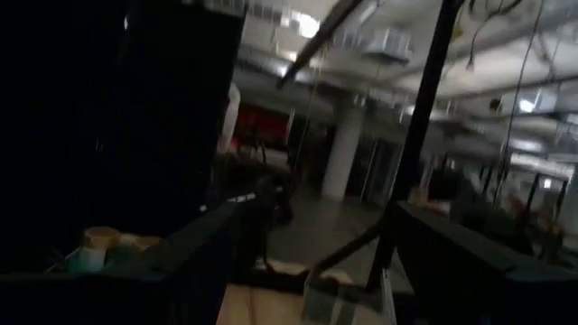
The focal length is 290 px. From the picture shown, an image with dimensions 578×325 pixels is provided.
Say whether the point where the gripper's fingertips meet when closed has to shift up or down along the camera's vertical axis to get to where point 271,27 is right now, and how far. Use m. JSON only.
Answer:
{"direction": "up", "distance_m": 1.887}

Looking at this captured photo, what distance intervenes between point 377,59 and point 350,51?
18.16 inches

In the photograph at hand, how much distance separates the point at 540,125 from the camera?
4.284 metres

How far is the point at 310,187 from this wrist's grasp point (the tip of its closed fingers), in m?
4.613

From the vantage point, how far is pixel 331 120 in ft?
15.352

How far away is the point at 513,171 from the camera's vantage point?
432.7 centimetres

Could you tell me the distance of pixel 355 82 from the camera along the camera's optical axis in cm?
464.5

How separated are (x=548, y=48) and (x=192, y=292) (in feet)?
15.615

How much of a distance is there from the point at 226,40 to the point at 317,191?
371.0 cm

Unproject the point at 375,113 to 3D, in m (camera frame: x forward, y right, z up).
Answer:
(4.686, 1.349, 0.830)

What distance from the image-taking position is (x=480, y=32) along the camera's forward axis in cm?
344.9

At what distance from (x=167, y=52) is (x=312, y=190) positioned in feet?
12.808

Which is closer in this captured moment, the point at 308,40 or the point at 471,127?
the point at 308,40

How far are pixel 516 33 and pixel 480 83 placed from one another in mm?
918

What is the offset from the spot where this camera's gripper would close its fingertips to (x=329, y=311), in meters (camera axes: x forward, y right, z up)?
(0.532, 0.074, -0.303)

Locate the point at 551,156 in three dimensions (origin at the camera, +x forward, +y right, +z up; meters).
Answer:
(4.237, 3.816, 0.123)

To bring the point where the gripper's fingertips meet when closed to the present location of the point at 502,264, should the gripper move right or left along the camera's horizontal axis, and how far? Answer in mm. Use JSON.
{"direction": "right", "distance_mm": 35}

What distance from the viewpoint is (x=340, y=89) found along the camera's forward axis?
15.277ft

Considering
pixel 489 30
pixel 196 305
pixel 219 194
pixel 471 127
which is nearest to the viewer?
pixel 196 305

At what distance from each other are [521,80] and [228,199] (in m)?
4.860

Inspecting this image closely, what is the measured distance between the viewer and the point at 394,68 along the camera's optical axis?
181.84 inches

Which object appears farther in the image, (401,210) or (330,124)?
(330,124)

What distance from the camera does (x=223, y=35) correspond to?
1324mm

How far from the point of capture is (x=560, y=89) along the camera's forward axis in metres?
3.957

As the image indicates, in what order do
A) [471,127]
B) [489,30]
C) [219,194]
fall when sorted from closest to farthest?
[219,194]
[489,30]
[471,127]

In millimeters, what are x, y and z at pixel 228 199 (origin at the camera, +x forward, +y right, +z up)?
(561, -119, -67)

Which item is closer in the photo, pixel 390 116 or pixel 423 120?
pixel 423 120
